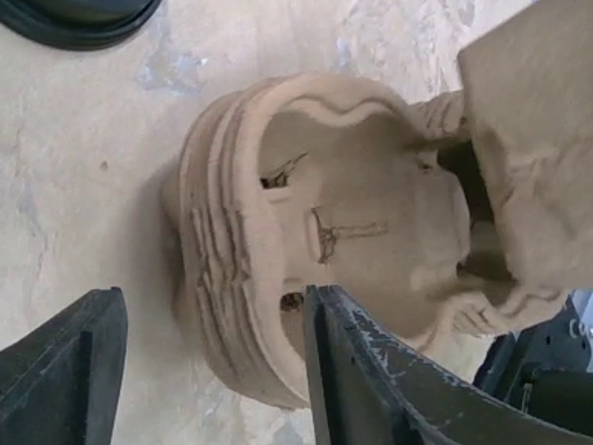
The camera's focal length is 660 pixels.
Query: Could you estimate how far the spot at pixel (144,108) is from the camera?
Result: around 24.6 cm
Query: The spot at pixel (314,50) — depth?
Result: around 32.3 cm
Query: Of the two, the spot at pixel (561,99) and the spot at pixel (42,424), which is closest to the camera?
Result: the spot at pixel (42,424)
